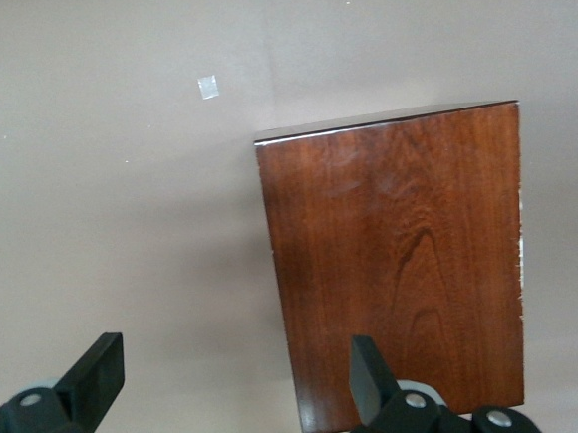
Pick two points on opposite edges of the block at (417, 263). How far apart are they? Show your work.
Physical size ≈ 25.2 cm
Edges: (278, 284), (519, 248)
Size in pixels = √((519 - 278)² + (284 - 248)²) = 244 px
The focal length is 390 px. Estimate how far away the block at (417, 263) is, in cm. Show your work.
Depth = focal length · physical size / size in pixels = 390 · 25.2 / 244 = 40.3 cm
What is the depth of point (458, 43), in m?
0.550
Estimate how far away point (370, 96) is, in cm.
56.3
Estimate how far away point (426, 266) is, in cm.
39.7
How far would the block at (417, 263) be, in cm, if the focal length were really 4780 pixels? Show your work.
Depth = focal length · physical size / size in pixels = 4780 · 25.2 / 244 = 493.7 cm
